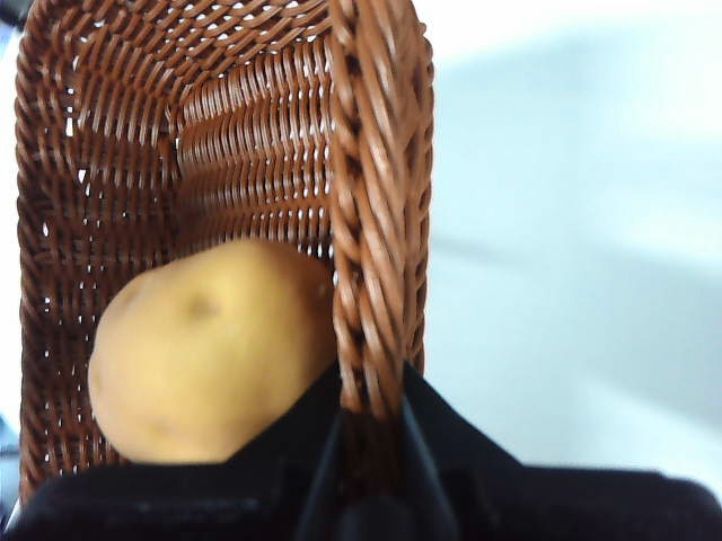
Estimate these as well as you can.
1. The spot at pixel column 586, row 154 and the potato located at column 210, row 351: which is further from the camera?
spot at pixel column 586, row 154
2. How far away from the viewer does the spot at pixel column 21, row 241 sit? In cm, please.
20.6
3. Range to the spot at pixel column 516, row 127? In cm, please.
31.1
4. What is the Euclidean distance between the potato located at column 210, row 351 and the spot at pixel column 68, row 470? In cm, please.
12.4
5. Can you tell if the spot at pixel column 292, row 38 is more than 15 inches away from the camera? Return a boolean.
false
